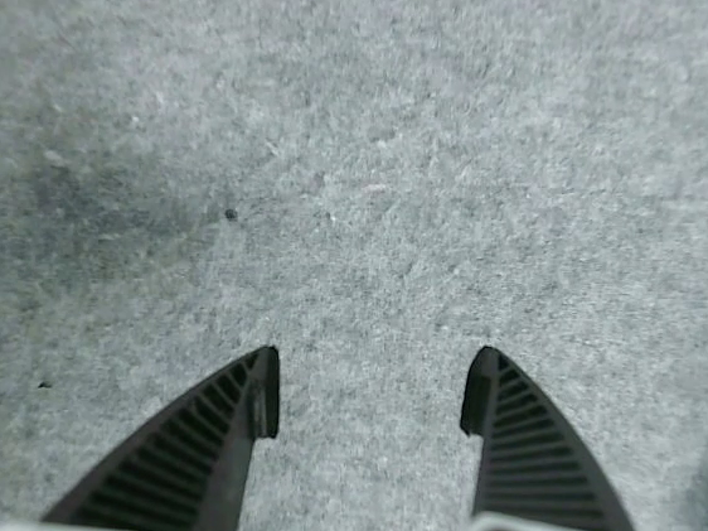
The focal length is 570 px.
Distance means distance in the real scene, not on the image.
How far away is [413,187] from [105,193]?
0.454 ft

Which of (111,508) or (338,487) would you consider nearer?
(111,508)

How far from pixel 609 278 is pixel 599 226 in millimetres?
23

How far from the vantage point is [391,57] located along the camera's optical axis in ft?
0.854

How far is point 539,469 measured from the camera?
0.091 meters

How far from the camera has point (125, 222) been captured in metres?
0.252

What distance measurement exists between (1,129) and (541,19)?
251 millimetres

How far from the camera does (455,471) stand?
0.811 ft

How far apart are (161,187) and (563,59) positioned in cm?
19.0

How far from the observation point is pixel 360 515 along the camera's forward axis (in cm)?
24.5

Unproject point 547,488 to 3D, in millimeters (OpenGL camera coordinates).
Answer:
(29, -33, -87)

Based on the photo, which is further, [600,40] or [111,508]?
[600,40]

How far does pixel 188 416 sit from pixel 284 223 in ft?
0.519

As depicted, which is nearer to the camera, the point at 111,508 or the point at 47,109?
the point at 111,508

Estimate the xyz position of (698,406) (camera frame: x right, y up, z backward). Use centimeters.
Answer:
(14.6, -6.0, -25.1)

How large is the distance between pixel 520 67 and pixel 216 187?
148mm

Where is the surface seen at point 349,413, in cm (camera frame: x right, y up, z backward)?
(-0.2, -6.3, -24.8)

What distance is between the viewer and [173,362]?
0.811 ft

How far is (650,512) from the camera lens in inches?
9.74

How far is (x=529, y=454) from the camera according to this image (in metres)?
0.095

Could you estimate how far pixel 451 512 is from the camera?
246mm
